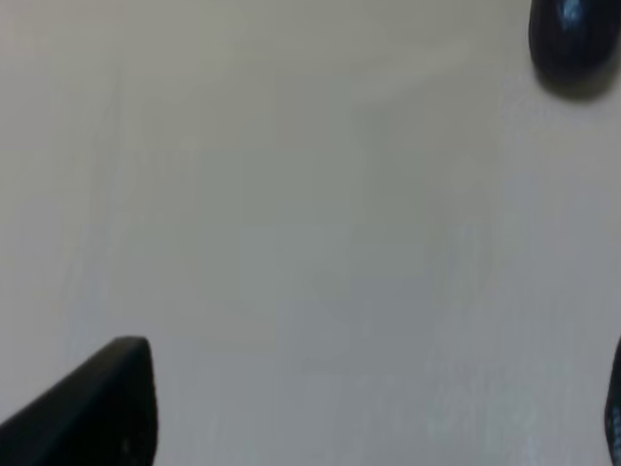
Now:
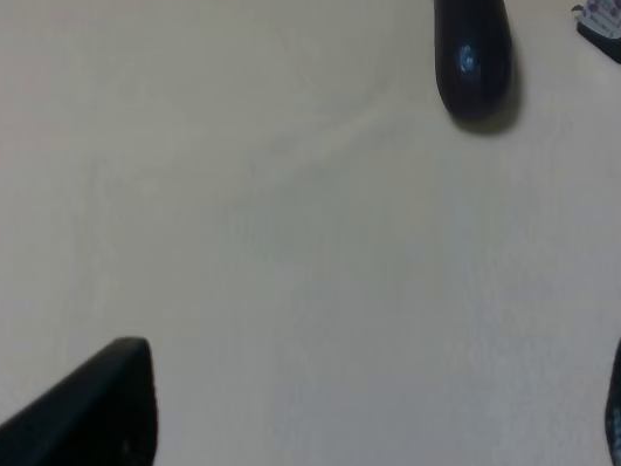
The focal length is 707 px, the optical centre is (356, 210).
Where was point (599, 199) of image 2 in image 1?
out of view
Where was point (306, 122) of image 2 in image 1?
[365, 51]
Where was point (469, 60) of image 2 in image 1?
[574, 15]
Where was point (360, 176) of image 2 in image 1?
[418, 129]
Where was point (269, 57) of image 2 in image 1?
out of view
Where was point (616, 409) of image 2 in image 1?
on the gripper
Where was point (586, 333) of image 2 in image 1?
out of view
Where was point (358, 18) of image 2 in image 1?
out of view
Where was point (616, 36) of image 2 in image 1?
out of view
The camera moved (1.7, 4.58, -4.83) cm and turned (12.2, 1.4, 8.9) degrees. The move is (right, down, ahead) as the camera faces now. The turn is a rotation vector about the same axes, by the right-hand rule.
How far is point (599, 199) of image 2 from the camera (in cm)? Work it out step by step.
Match in image 1: out of view, so can't triangulate
Estimated depth ~ 35.8 cm
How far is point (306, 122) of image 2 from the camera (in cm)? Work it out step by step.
Match in image 1: (365, 51)
Lens distortion: small
With the camera's turn undone = (365, 51) rotated by (-12.2, -1.4, -8.9) degrees = (335, 205)
Disparity in y = 205 - 122 = 83 px
Pixels from centre = 205 - 210 = -5 px
Depth = (focal length * move down - pixels from centre * move ahead) / disparity = (707 * 4.58 - (-5) * (-4.83)) / 83 = (3238.06 - 24.15) / 83 = 3213.91 / 83 = 38.7 cm
